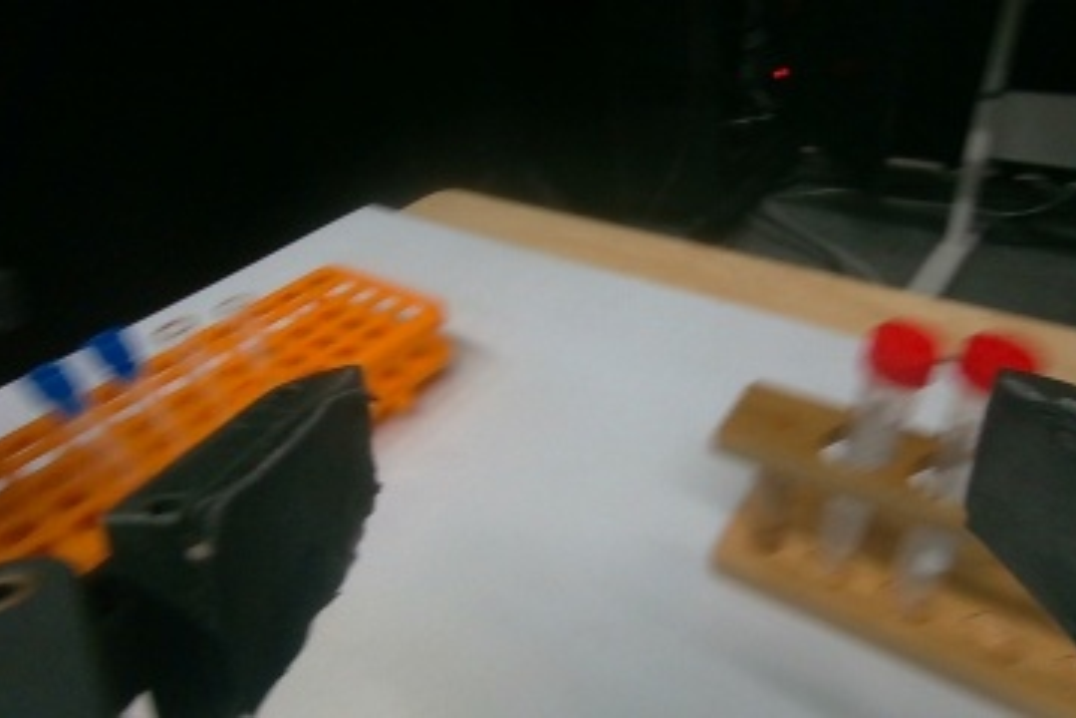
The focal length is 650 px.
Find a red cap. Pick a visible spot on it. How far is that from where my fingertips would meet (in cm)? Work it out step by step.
Where the fingertips would meet: at (653, 408), depth ≈ 11.2 cm
Red cap: at (901, 345), depth ≈ 18.6 cm
Ahead = object depth − fingertip depth = 18.6 − 11.2 = 7.4 cm
Right of the fingertips ≈ 7.7 cm
Down from the fingertips ≈ -1.2 cm
Distance = √(ahead² + right² + down²) = √(7.4² + 7.7² + (-1.2)²) = 10.7 cm
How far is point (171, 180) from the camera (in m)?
1.014
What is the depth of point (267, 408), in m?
0.078
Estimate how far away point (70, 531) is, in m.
0.277
